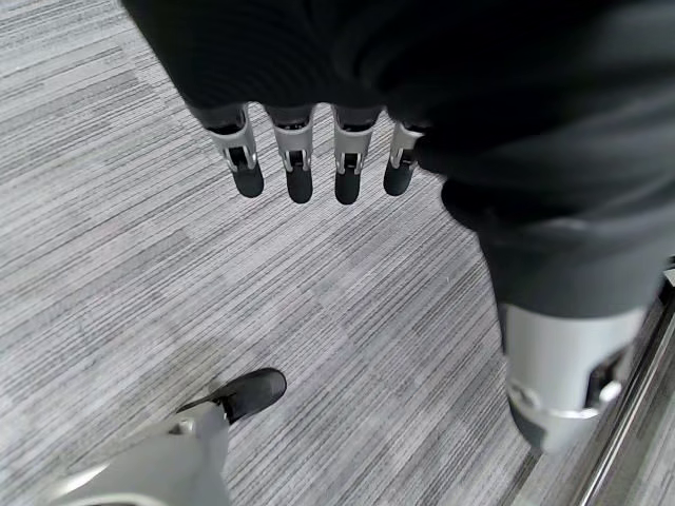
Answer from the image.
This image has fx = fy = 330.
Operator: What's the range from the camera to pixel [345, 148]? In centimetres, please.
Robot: 13.6 centimetres.
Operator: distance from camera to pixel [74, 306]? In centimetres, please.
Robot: 52.1 centimetres.
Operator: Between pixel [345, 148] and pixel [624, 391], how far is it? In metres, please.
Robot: 0.826 metres.
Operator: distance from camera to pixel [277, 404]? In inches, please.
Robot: 23.0 inches.
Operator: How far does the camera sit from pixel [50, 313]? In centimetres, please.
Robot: 50.9 centimetres.
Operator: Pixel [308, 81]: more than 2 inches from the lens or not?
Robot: Yes.
